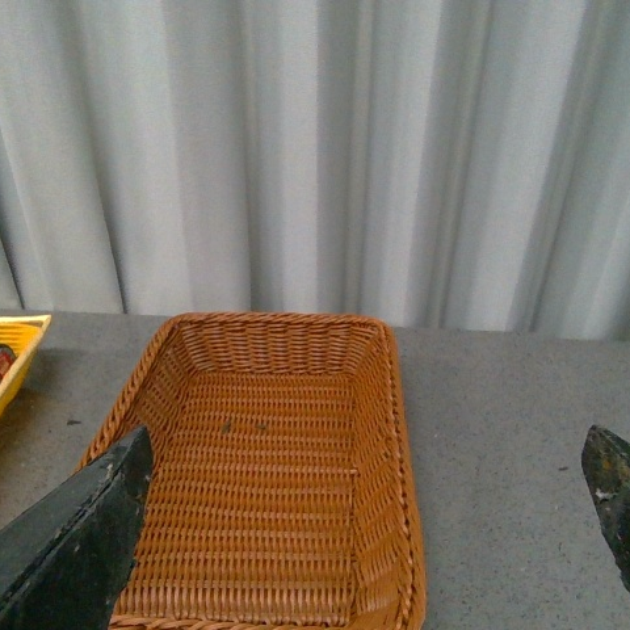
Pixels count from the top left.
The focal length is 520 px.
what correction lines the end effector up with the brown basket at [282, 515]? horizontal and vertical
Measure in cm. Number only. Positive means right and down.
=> -3.4, +26.8
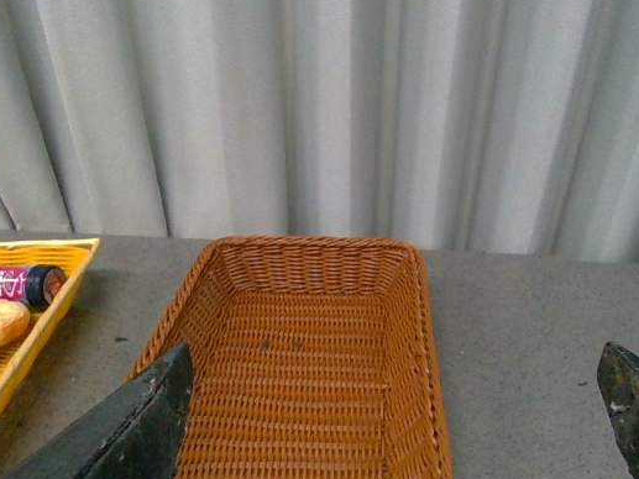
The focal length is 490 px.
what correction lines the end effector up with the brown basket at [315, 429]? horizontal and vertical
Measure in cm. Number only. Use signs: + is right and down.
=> -3.3, +26.7
